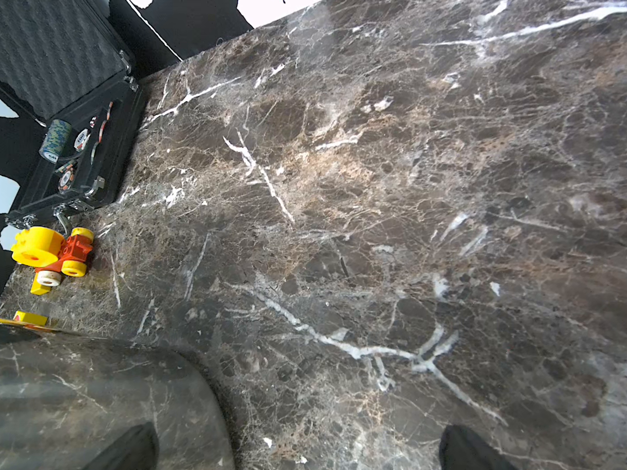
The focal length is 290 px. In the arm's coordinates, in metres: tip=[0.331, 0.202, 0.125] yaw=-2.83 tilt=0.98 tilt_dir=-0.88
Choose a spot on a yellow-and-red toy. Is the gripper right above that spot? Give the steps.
Yellow-and-red toy: at (46, 252)
Spot straight below the gripper: (382, 424)
Offset right in the image ≈ -0.399 m
Offset up in the image ≈ 0.181 m
Image right, in the arm's axes = (cos(yaw), sin(yaw)) = (cos(-2.83), sin(-2.83)) = (-0.952, -0.307)
Image up, in the arm's axes = (-sin(yaw), cos(yaw)) = (0.307, -0.952)
Move = offset right × image right + offset up × image up = -0.399 × (-0.952, -0.307) + 0.181 × (0.307, -0.952) = (0.435, -0.050) m
Goal = tip + move = (0.331, 0.202) + (0.435, -0.050) = (0.766, 0.152) m
Length of the move = √(0.435² + (-0.050)²) = 0.438 m
Lined up (within 0.02 m)? 0.438 ≥ 0.02, so no
